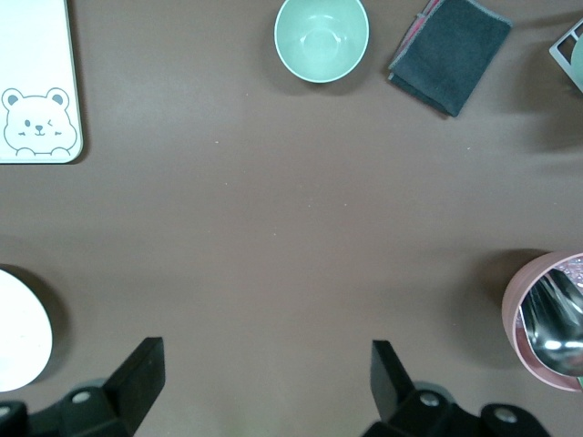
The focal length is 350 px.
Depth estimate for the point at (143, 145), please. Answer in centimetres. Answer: 53.3 centimetres.
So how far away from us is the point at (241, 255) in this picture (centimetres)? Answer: 55.6 centimetres.
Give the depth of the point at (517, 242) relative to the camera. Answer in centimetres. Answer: 52.8 centimetres.
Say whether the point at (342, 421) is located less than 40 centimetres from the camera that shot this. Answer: No.
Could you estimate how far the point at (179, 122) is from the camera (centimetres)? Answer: 52.5 centimetres.
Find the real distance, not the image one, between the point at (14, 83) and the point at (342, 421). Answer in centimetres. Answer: 74.9 centimetres.
